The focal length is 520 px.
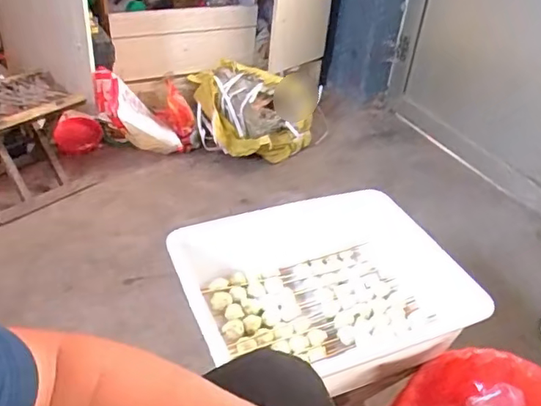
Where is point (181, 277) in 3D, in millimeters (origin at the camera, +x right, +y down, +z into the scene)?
(-116, 97, 689)

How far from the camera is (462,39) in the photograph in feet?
5.279

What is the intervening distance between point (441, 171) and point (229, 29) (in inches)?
29.34

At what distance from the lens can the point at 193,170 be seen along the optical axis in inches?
57.35

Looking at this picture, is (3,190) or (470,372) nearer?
(470,372)

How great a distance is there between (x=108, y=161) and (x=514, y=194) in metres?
1.113

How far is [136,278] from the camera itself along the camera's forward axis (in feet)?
3.662

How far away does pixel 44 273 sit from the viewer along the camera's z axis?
1.123 m

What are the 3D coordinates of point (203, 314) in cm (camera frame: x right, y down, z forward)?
(-8.7, 14.4, 68.6)

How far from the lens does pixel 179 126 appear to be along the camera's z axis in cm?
145.3

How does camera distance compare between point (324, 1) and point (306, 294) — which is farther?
point (324, 1)

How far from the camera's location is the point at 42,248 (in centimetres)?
115.0

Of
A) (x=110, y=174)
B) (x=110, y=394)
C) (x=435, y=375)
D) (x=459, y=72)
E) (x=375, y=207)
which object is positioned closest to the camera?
(x=110, y=394)

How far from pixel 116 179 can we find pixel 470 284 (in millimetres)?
976

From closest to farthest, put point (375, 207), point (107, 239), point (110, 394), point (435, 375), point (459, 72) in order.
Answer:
point (110, 394), point (435, 375), point (375, 207), point (107, 239), point (459, 72)

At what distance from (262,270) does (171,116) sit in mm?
769

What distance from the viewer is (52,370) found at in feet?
1.038

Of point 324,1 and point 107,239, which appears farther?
point 324,1

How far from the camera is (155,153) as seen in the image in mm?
1462

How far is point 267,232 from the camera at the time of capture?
76.6cm

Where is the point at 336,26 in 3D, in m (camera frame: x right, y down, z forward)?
(0.228, -0.613, 1.797)

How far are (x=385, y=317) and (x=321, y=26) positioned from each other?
1308mm

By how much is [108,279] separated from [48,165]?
39.9cm
